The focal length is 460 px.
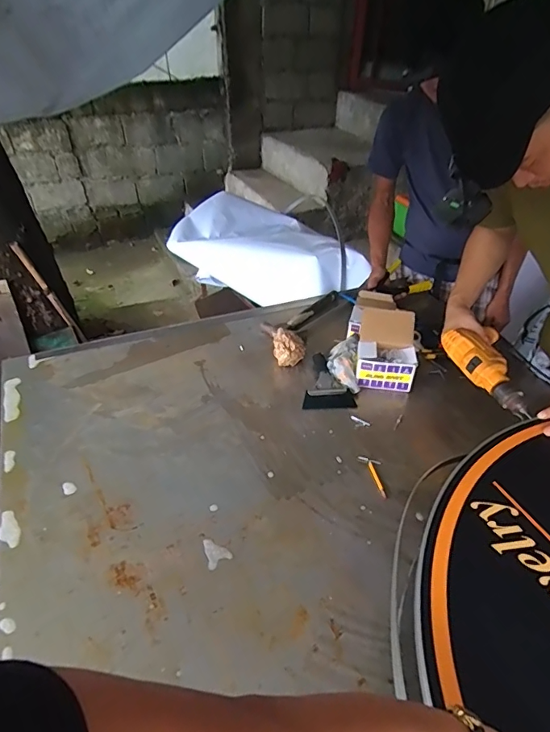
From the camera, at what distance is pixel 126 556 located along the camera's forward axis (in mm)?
742

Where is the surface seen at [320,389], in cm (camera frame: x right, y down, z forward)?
(10.6, 5.4, 105.8)

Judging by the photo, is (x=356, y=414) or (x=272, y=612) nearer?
(x=272, y=612)

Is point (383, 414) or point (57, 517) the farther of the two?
point (383, 414)

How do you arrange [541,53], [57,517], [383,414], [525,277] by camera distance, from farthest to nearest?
1. [525,277]
2. [383,414]
3. [57,517]
4. [541,53]

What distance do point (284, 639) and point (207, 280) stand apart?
143.6cm

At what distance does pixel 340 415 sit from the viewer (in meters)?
1.012

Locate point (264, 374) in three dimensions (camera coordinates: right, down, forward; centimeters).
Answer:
(-2.5, 2.2, 113.2)

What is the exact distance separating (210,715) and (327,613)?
0.472 m

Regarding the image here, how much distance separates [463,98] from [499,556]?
2.069 feet

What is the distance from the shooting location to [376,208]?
148.2 centimetres

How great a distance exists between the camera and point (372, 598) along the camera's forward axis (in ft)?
2.310

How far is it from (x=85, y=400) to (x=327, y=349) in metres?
0.614

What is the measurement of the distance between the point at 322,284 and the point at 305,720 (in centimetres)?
138.3

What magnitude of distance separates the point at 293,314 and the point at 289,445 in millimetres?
483

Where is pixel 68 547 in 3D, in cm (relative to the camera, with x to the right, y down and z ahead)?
(-34.5, 30.2, 75.5)

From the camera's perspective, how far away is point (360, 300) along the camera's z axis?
1238 millimetres

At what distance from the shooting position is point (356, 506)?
0.829m

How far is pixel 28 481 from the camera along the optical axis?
0.868 m

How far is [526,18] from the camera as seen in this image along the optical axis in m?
0.583

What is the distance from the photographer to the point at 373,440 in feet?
3.122

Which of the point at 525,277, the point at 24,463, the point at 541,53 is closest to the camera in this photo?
the point at 541,53

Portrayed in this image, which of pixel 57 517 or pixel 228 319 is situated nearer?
pixel 57 517
